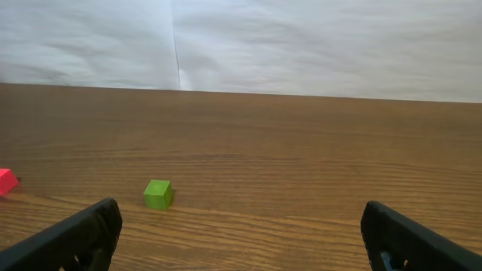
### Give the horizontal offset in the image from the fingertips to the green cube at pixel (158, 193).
left by 0.113 meters

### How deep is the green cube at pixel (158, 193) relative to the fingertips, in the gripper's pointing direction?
0.142 meters

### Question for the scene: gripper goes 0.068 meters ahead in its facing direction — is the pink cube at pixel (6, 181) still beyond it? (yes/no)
yes

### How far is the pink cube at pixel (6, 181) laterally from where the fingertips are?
left by 0.336 meters

